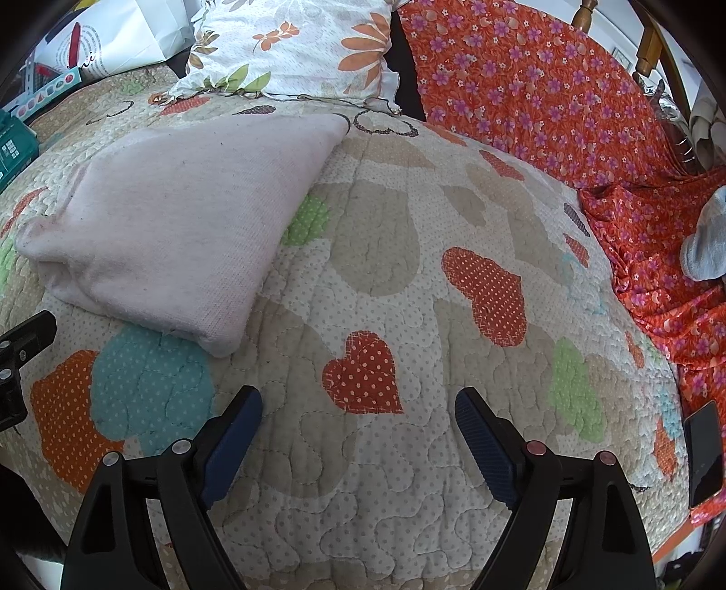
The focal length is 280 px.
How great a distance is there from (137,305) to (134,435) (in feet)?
0.206

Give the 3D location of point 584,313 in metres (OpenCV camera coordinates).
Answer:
(0.254, 0.001, 0.239)

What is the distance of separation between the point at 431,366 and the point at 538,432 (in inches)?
3.54

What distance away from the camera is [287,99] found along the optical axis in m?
0.351

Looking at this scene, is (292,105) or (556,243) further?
(292,105)

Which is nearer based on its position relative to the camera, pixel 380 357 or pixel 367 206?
pixel 380 357

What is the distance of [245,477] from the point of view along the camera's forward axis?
0.098 meters

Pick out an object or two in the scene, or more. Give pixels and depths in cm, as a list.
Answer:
- garment (182, 218): 11.7 cm

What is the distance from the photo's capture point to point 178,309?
95 mm

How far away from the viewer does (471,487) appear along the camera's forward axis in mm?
116

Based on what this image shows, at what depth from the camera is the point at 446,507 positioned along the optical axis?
10.8cm

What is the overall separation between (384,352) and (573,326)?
0.210 meters

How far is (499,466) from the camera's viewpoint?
67 mm

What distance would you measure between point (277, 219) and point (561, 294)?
0.281m

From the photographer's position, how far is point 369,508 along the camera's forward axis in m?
0.102

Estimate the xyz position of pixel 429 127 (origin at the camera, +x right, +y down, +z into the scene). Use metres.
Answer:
(0.122, -0.318, 0.394)

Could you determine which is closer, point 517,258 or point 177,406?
point 177,406

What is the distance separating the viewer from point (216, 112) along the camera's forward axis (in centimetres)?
30.4
